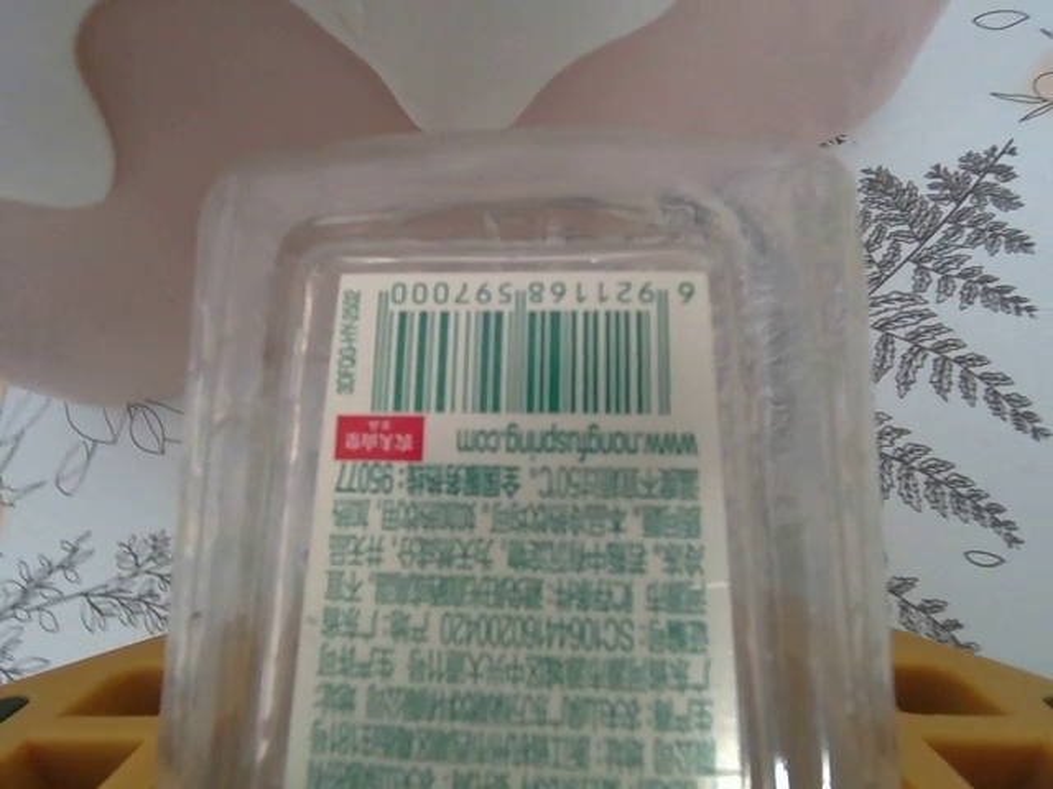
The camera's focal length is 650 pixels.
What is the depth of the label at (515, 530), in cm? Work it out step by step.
Real span ≈ 3.7 cm
Opposite edges: (313, 530), (726, 530)
Span in pixels = 726 - 313 = 413 px
Depth = focal length * real span / span in pixels = 650 * 3.7 / 413 = 5.8 cm
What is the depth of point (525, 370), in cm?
6.0
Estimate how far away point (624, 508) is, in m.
0.06
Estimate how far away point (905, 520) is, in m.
0.10
